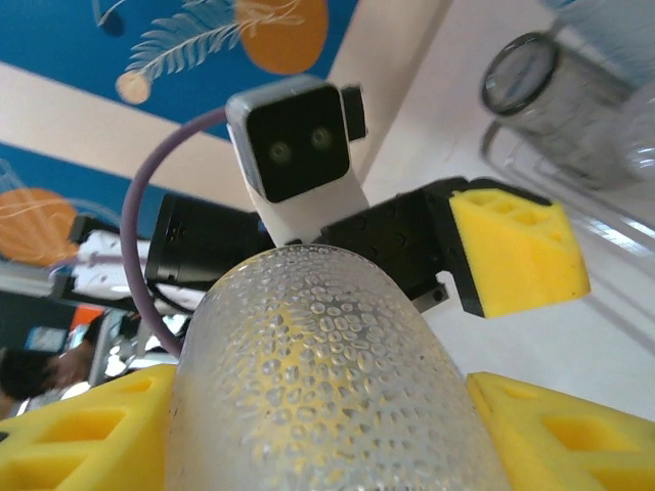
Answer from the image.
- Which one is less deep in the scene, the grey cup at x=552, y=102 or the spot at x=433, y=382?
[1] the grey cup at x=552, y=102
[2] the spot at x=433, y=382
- 2
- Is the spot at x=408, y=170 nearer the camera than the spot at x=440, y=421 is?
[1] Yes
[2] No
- 2
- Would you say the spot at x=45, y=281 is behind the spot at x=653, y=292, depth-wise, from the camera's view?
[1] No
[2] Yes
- 2
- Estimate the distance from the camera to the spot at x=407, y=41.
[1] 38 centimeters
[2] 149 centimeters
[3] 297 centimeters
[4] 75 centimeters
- 4
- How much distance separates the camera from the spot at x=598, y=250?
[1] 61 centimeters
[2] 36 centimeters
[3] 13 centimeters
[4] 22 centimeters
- 2
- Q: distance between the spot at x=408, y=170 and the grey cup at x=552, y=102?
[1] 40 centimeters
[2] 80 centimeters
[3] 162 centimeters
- 1
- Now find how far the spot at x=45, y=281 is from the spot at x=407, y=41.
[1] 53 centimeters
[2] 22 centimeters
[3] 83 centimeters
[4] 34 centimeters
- 3
